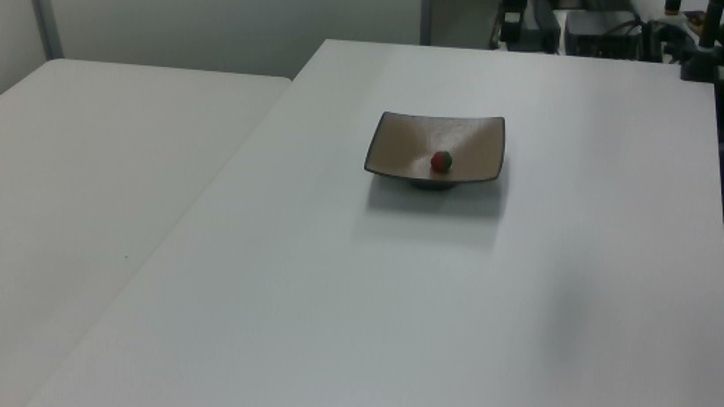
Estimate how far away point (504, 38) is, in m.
0.996
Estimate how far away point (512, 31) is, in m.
0.988
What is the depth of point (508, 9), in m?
0.962
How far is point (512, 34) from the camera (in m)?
0.989
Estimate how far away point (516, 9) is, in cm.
95.9
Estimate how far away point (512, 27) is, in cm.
98.5
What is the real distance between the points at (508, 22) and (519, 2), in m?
0.034
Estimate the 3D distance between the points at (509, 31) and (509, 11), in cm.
2.4
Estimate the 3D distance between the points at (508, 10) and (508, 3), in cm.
1.3
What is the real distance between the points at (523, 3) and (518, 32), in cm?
4.8
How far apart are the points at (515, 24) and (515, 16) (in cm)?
1.0
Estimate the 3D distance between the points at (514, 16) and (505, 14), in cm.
1.2
